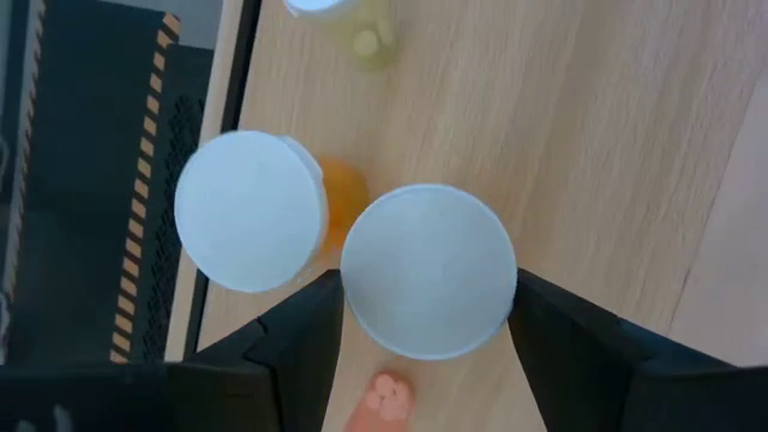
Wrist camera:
For the hand to aim right at the small bottle @ [361, 29], up or down according to its camera? Answer: Up, as the camera sees it.
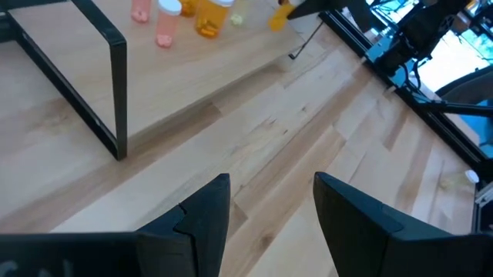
For the hand to aim right at the small pale bottle @ [165, 15], up or down according to its camera? Answer: Up, as the camera sees it.
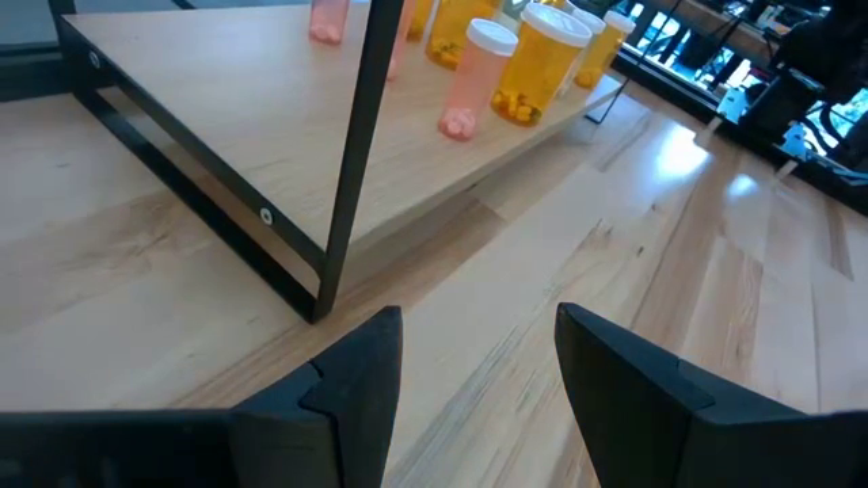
For the hand to aim right at the shelf board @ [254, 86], up or down according to its camera? Answer: Up, as the camera sees it.
